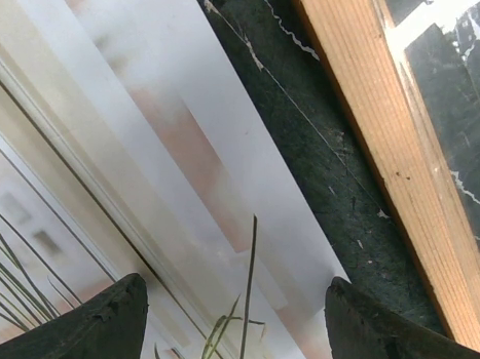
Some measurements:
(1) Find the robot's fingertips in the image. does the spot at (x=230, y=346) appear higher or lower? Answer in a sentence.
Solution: In the image, the spot at (x=230, y=346) appears lower than the robot's fingertips.
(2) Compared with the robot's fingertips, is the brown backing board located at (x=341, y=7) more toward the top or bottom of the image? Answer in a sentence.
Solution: The brown backing board located at (x=341, y=7) is closer to the top edge than the robot's fingertips.
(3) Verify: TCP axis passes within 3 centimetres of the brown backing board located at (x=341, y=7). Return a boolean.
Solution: false
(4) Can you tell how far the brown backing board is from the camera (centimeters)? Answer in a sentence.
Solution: The camera depth at the brown backing board is 11.1 centimetres.
